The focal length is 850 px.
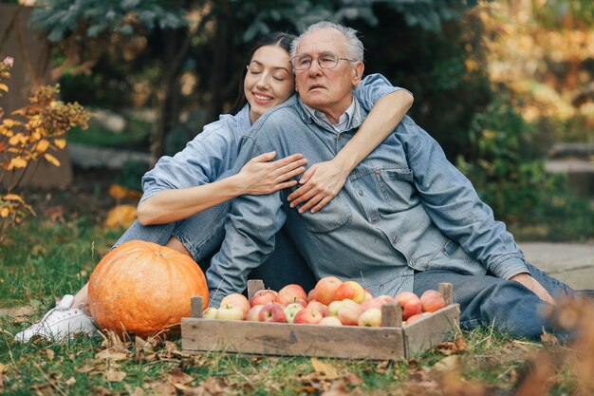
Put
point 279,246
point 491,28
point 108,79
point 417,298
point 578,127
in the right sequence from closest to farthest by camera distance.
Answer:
point 417,298 → point 279,246 → point 491,28 → point 108,79 → point 578,127

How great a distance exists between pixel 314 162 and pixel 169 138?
4.23m

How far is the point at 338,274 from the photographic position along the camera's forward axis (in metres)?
4.04

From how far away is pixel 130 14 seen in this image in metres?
6.48

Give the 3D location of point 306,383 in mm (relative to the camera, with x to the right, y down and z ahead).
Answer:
(35, 652, 3008)

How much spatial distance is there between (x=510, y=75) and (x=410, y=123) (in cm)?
668

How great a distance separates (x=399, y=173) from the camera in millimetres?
4023

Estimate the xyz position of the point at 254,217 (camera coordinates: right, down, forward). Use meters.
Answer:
(-0.19, 0.09, 3.76)

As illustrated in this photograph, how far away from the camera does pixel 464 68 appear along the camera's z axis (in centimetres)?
771

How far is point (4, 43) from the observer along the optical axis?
7316 millimetres

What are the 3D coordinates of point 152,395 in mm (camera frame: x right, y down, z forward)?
(-509, 694, 3000)

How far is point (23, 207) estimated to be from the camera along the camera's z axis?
5.67 m

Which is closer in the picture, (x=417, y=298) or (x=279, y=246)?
(x=417, y=298)

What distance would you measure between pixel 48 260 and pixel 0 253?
13.1 inches

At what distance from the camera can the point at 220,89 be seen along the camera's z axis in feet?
27.1

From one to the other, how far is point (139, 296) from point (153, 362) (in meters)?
0.32

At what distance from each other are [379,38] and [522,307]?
14.6 feet

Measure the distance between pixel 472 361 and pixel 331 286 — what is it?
734 mm

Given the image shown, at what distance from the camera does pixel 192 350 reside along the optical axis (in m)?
3.38

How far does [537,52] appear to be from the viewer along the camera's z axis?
48.5ft

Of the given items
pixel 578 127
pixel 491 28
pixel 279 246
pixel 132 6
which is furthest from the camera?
pixel 578 127

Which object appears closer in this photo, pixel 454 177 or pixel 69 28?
pixel 454 177

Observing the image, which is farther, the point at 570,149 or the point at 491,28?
the point at 570,149
